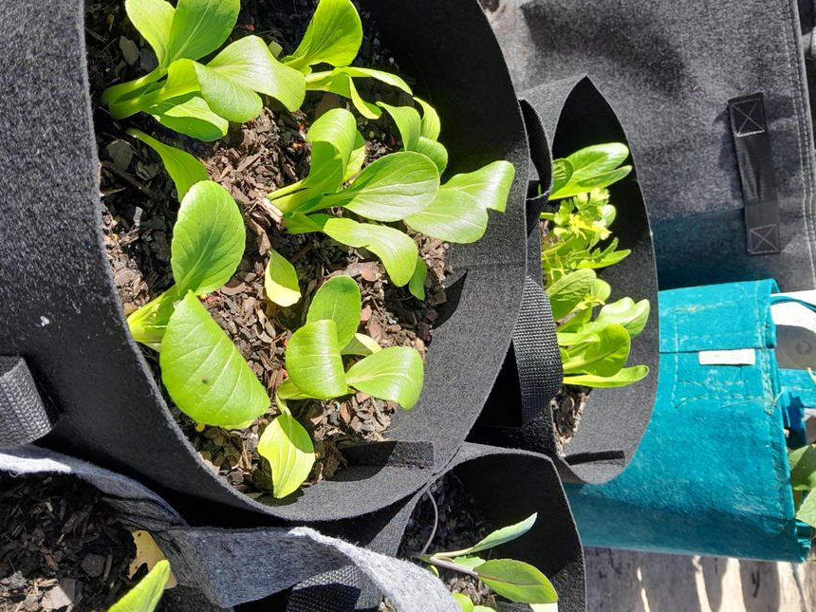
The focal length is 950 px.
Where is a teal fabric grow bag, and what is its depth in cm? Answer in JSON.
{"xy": [710, 437], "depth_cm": 88.2}
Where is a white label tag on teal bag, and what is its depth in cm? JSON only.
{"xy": [728, 357], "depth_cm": 89.9}
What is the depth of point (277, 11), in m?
0.70
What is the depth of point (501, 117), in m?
0.73
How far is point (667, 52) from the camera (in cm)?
98.0
